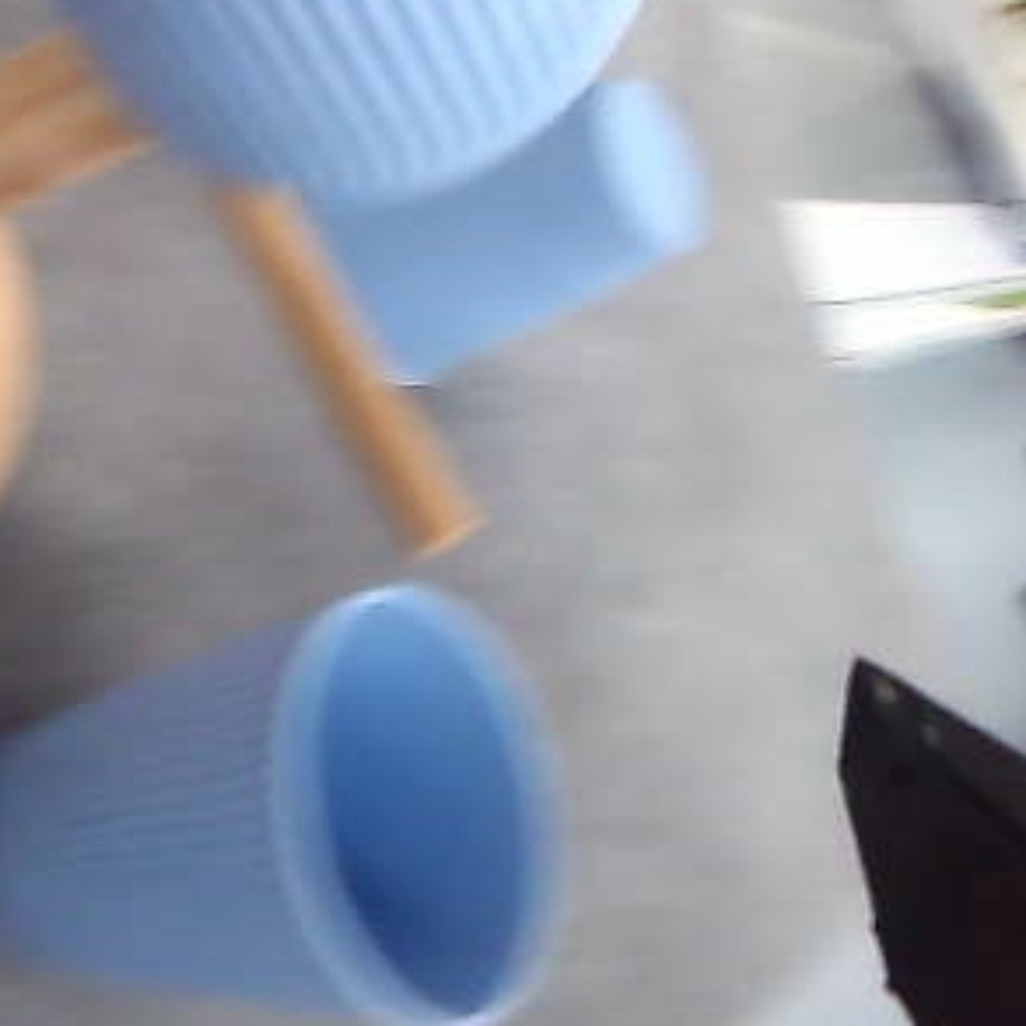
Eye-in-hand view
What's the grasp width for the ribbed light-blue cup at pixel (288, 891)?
approx. 6.8 cm

